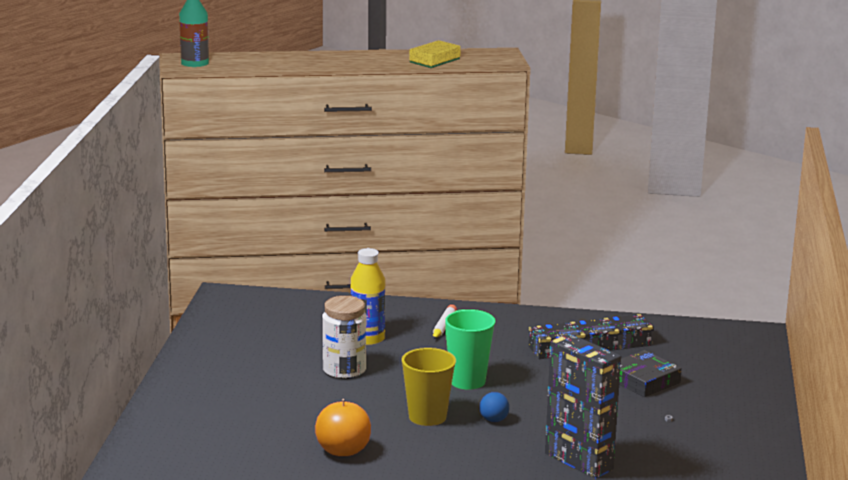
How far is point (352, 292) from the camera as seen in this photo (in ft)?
9.100

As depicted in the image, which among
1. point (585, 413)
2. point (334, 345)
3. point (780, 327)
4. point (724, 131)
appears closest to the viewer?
point (585, 413)

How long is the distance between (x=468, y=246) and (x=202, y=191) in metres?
0.676

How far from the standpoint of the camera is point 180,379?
2.669 metres

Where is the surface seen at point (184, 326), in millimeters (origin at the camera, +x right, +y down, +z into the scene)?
(-383, 138, 2841)

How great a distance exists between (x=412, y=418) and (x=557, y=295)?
95.97 inches

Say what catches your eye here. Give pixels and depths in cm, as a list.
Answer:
- jar (344, 337): 264.8 cm
- ball (494, 407): 253.8 cm

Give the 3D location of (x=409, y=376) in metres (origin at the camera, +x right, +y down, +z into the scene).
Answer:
(-0.021, 0.194, 2.521)

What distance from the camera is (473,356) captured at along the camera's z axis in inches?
103.50

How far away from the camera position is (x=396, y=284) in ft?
14.634

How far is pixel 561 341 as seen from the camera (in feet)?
7.916

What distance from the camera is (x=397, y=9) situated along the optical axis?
22.640 ft

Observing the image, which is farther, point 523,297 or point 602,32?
point 602,32

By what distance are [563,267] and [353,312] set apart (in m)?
2.556

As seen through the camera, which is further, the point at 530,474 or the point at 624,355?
the point at 624,355

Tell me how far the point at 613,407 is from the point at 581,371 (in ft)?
0.223

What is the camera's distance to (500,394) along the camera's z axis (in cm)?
255.4

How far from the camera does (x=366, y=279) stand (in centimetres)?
275.4
